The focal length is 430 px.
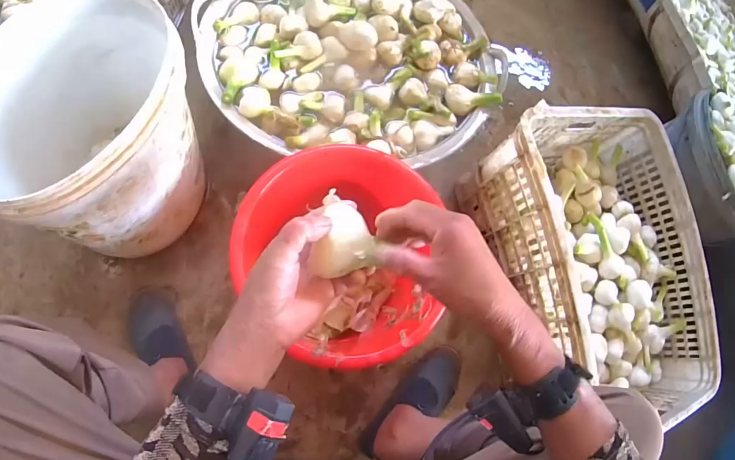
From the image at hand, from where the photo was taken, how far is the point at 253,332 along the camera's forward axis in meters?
0.328

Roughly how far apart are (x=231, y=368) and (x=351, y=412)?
0.451 metres

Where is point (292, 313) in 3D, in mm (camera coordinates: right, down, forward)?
(-62, 68, 346)

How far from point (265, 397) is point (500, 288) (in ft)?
0.651

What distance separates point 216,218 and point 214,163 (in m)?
0.132

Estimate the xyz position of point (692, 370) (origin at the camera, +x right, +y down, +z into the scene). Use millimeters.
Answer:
(662, 236, 647)

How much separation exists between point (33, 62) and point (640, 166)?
3.416ft

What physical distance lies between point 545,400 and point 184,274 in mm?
629

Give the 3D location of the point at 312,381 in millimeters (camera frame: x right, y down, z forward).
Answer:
(-92, 259, 705)

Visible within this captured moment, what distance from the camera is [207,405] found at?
0.297 m

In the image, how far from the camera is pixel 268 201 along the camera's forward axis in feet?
1.771

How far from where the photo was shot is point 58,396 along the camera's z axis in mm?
306

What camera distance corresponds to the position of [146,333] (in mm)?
627

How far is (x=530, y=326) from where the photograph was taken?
318 millimetres

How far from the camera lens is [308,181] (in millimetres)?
556

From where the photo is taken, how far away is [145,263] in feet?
2.287

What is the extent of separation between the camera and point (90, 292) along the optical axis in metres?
0.658

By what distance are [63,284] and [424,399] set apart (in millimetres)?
702
